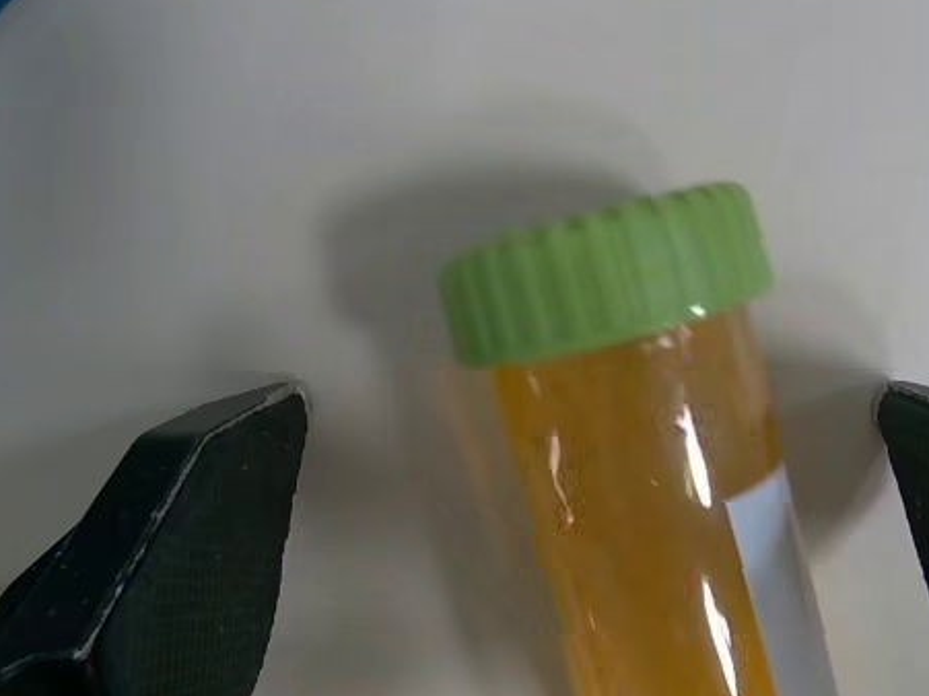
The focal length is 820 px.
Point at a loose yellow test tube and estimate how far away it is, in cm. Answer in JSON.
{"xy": [654, 565], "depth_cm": 8.3}
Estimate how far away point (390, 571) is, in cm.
10.4
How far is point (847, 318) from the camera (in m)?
0.102
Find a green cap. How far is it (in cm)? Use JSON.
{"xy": [606, 274], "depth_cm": 7.9}
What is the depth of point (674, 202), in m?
0.081
